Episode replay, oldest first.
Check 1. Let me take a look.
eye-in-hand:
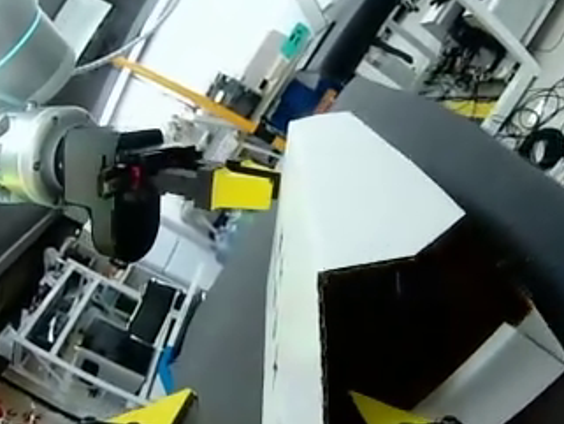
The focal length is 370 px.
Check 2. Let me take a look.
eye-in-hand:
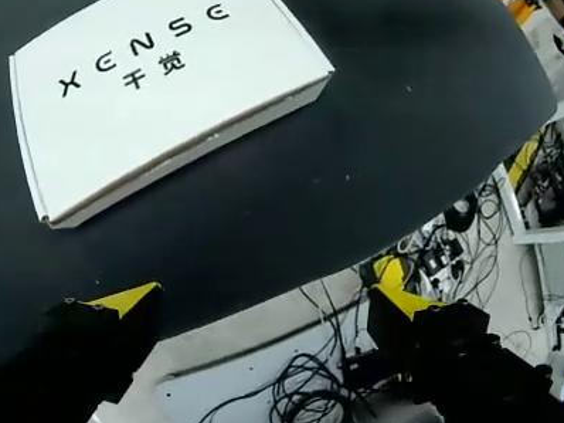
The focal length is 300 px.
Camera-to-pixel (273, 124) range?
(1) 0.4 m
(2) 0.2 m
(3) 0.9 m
(2)
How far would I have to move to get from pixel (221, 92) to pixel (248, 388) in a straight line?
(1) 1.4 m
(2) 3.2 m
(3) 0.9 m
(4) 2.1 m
(3)
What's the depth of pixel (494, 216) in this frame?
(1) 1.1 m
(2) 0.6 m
(1)
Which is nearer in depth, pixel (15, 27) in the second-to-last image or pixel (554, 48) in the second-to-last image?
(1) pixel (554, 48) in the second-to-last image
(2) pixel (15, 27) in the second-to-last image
(2)
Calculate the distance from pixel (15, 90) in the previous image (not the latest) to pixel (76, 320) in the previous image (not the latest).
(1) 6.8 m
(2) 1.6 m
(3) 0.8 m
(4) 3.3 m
(4)
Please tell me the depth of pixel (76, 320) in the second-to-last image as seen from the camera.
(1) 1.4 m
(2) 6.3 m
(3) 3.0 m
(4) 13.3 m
(3)
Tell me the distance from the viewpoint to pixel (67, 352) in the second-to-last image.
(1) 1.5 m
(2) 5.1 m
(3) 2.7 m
(3)
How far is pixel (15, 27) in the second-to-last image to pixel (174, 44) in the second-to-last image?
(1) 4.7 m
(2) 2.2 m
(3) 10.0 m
(1)
